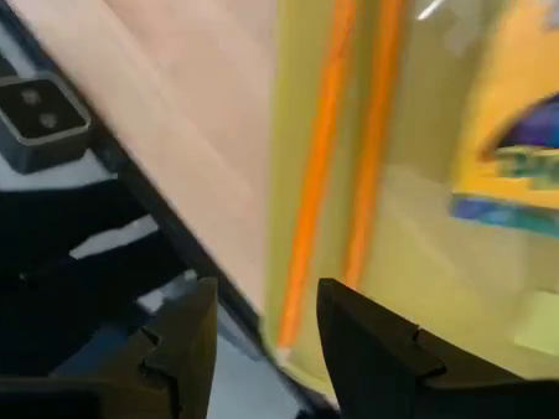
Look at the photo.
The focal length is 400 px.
Q: Should the hand be moved left or right to match up with the orange pencil at (334,73)?
1. left 2. right
A: 2
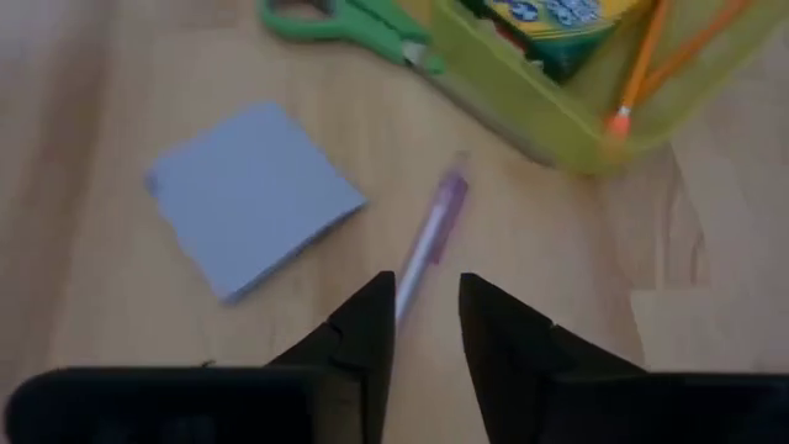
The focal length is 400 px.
Q: Should the hand be moved left or right to match up with the pale blue notepad?
1. right 2. left
A: 2
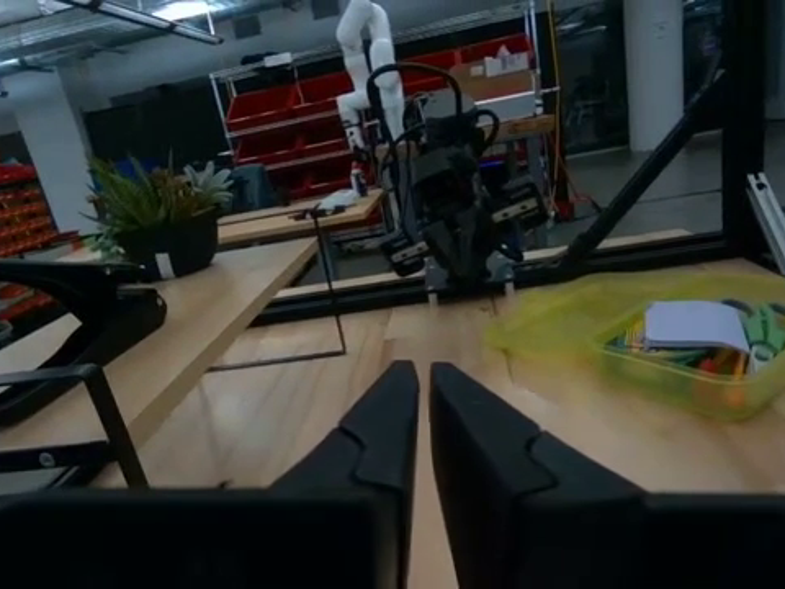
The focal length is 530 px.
Q: Should the hand be moved left or right to match up with the pale notepad?
1. left 2. right
A: 2
